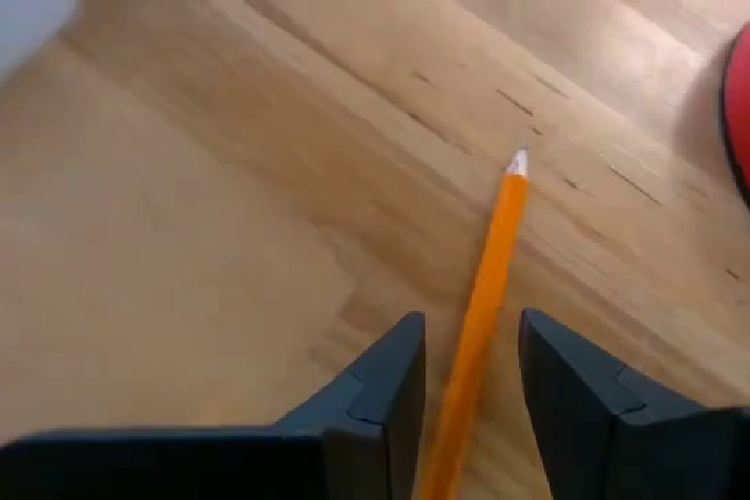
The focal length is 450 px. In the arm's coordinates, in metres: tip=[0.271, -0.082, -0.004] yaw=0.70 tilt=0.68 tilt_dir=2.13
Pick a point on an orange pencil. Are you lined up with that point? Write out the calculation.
Orange pencil: at (492, 264)
Where the gripper would land if lowered straight down: (463, 332)
Error right in the image: about 0.008 m
Error up in the image: about 0.018 m
Image right, in the arm's axes = (cos(yaw), sin(yaw)) = (cos(0.70), sin(0.70)) = (0.765, 0.644)
Image up, in the arm's axes = (-sin(yaw), cos(yaw)) = (-0.644, 0.765)
Move = error right * image right + error up * image up = 0.008 * (0.765, 0.644) + 0.018 * (-0.644, 0.765) = (-0.005, 0.019) m
New position = tip + move = (0.271, -0.082) + (-0.005, 0.019) = (0.266, -0.063) m
Distance to move = sqrt((-0.005)^2 + 0.019^2) = 0.01965 m
Lined up (within 0.02 m)? 0.01965 < 0.02, so yes
